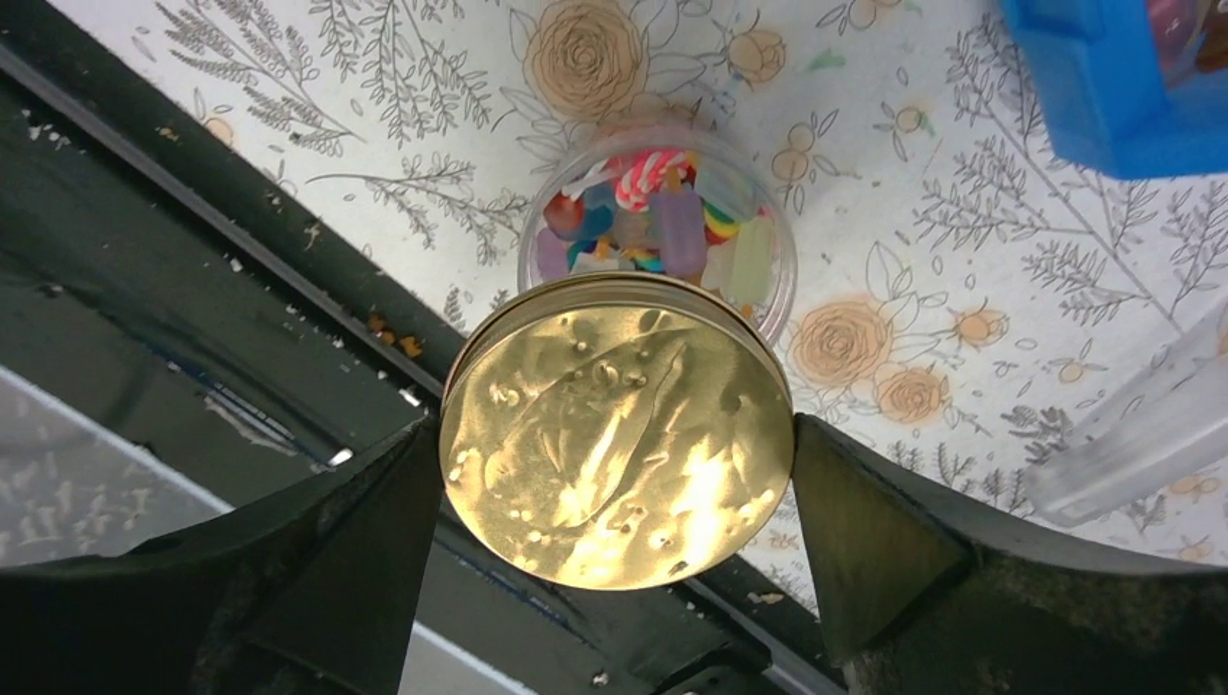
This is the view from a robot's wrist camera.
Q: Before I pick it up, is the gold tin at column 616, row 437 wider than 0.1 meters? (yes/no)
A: No.
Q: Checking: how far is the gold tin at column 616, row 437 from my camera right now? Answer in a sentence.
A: The z-distance from the camera to the gold tin at column 616, row 437 is 0.137 meters.
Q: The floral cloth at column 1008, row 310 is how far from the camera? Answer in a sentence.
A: The distance from the camera to the floral cloth at column 1008, row 310 is 0.247 meters.
